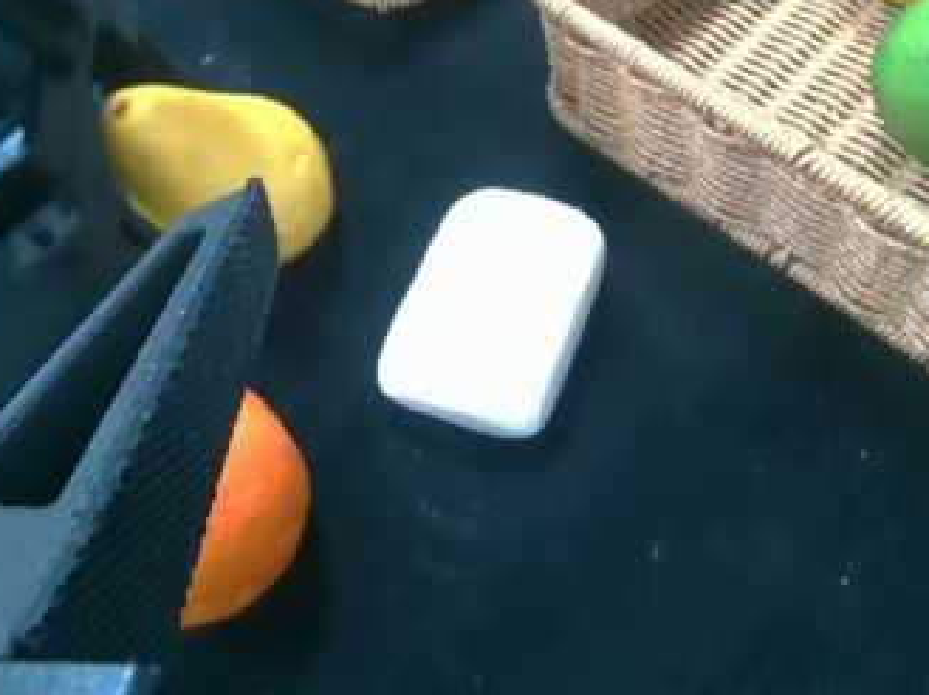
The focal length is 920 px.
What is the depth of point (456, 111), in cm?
39.0
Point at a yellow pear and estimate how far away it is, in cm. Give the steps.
Position in the image: (196, 142)
Opposite edges: (103, 132), (332, 195)
Size in the image = √((332 − 103)² + (195 − 132)²) = 238 px
True size ≈ 8.0 cm
Depth = focal length × true size / size in the image = 920 × 8.0 / 238 = 30.9 cm
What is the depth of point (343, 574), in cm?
29.1
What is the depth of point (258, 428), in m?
0.266
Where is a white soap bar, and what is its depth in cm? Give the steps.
Position in the image: (492, 315)
Opposite edges: (451, 421), (536, 196)
Size in the image = √((536 − 451)² + (421 − 196)²) = 241 px
True size ≈ 8.6 cm
Depth = focal length × true size / size in the image = 920 × 8.6 / 241 = 32.8 cm
